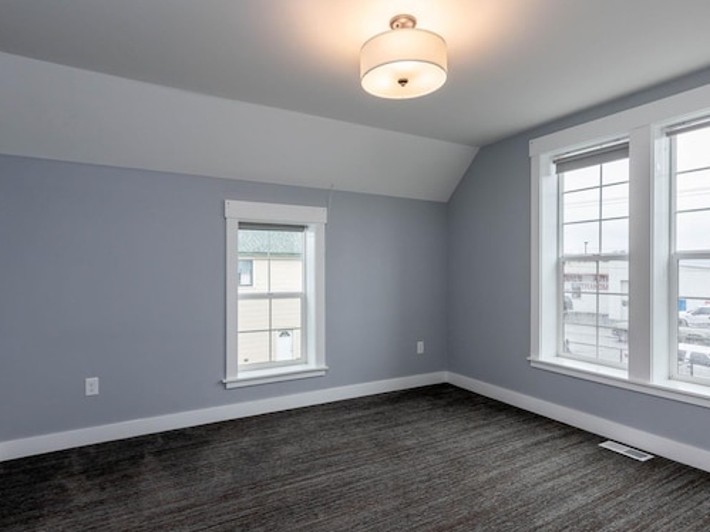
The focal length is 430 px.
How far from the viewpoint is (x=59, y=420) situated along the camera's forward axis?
10.0 ft

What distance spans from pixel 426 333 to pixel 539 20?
3.19 m

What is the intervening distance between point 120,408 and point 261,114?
96.1 inches

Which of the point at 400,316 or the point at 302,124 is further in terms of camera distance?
the point at 400,316

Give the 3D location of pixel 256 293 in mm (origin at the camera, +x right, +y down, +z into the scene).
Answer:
(-879, 253, 3911)

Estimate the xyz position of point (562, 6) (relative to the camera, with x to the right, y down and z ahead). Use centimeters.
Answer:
(96, -120, 201)

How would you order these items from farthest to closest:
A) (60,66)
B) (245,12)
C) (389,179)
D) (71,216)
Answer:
(389,179)
(71,216)
(60,66)
(245,12)

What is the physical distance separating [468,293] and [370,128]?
76.4 inches

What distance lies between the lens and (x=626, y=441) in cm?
298

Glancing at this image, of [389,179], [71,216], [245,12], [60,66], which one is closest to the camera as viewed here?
[245,12]

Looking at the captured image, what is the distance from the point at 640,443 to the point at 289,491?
239cm

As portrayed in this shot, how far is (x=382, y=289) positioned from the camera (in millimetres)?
4427

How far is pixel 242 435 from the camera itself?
3.26 meters

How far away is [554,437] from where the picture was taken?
3.14 metres

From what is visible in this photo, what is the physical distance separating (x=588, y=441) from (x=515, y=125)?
8.34ft

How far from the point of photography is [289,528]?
2092 millimetres

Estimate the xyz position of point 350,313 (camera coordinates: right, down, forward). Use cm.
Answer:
(-4, 47, 425)

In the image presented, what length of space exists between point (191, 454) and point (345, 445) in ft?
3.45

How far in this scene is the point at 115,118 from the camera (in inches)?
117

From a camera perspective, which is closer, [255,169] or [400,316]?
[255,169]

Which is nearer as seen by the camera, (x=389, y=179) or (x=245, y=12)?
(x=245, y=12)

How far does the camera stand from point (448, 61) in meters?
2.55

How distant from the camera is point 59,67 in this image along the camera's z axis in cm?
264
